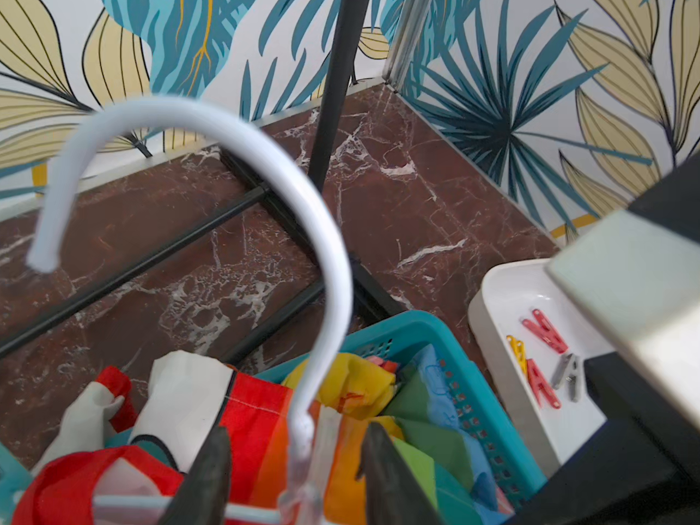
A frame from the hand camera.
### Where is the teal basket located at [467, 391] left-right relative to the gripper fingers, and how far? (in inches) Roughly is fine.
right: 6

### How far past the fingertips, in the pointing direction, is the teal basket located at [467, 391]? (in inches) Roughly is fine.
7

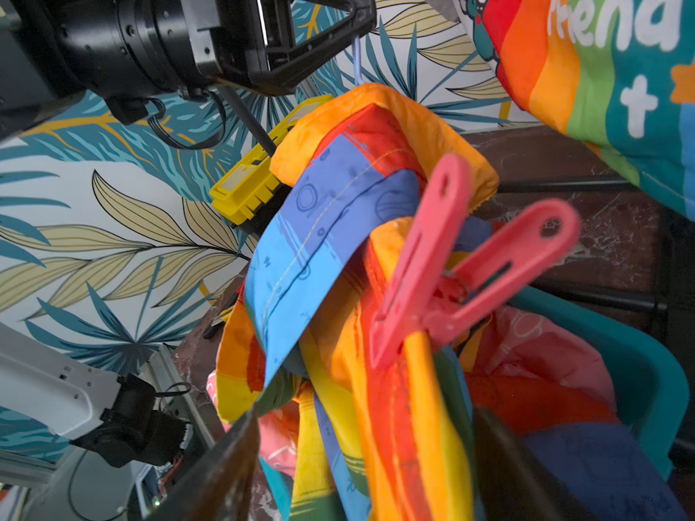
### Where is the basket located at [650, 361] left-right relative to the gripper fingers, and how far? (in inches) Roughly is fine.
right: 7

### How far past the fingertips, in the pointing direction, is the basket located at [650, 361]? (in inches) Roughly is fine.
3

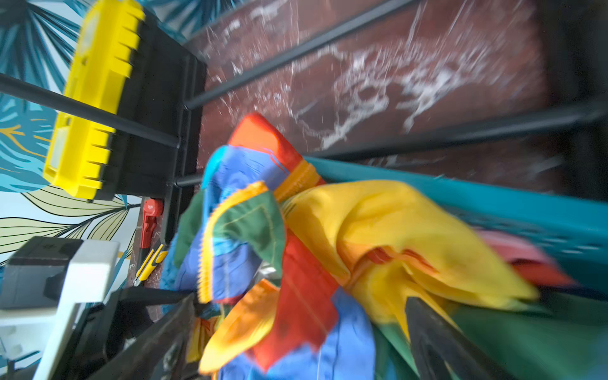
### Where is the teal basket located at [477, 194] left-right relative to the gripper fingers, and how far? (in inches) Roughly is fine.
right: 4

